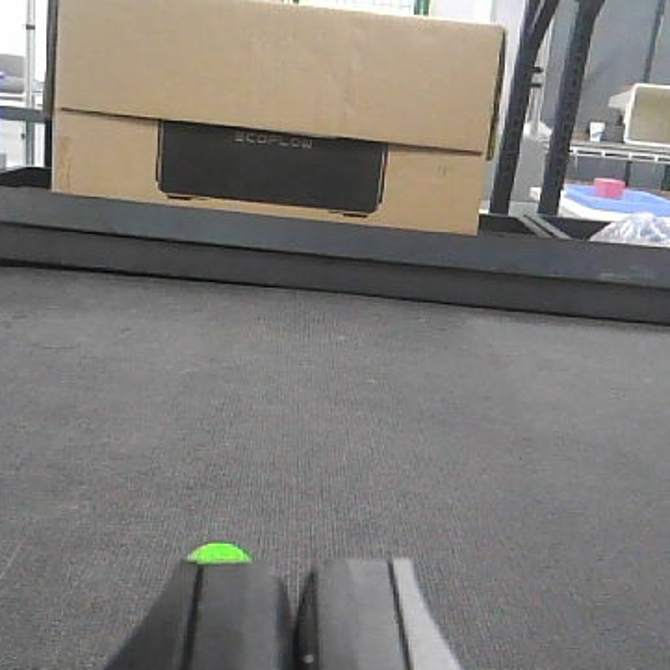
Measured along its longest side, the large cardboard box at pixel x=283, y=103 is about 46.8 centimetres.
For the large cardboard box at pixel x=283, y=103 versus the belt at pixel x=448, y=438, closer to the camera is the belt.
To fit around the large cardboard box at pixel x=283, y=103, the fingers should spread 20.7 centimetres.
